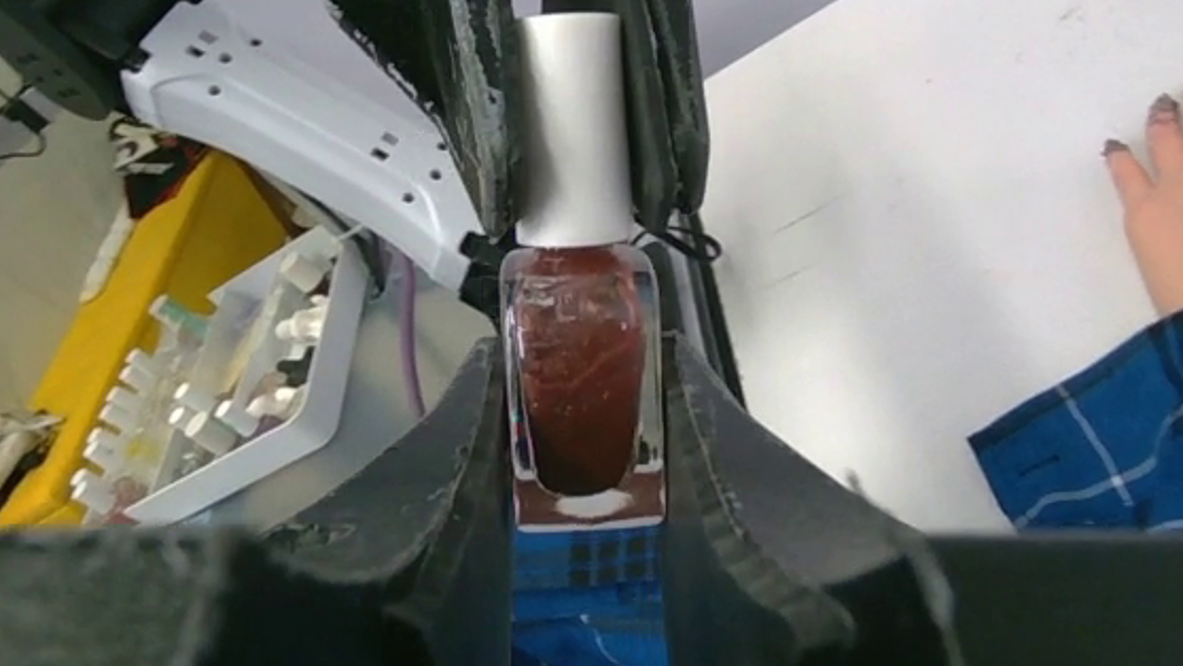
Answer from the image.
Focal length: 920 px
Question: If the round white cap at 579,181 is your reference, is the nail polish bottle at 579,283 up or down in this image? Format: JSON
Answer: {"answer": "down"}

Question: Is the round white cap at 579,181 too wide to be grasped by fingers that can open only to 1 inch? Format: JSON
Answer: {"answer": false}

